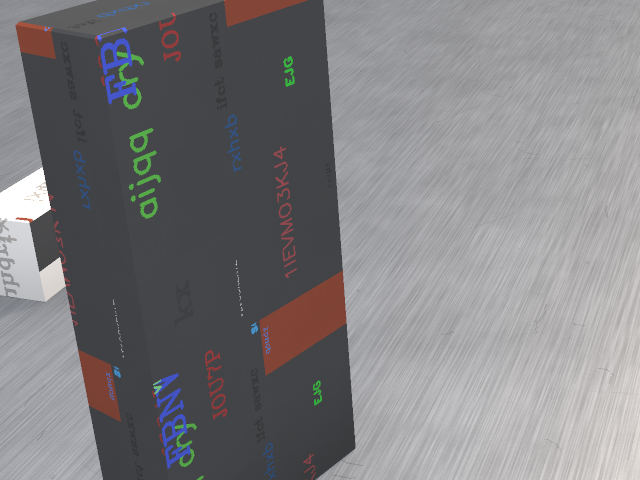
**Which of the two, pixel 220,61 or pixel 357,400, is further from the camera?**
Pixel 357,400.

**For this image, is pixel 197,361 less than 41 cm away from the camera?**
Yes.

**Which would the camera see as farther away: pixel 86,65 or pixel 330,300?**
Pixel 330,300.

